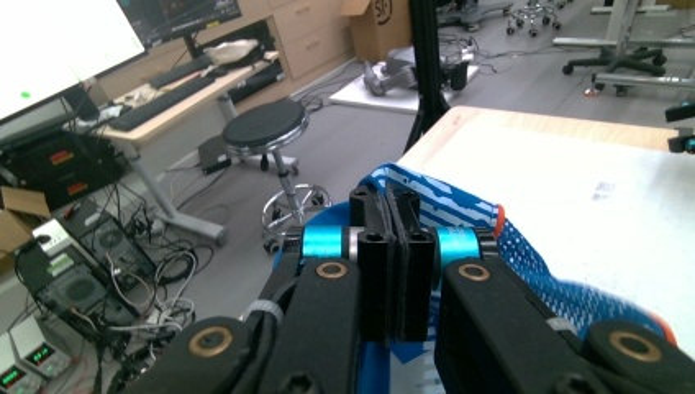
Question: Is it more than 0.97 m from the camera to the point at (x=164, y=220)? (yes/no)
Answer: Yes.

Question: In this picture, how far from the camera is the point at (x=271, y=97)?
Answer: Around 2.82 m.

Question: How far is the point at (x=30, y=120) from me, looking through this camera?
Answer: Around 2.17 m.

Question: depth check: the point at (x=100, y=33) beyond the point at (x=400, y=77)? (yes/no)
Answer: No.

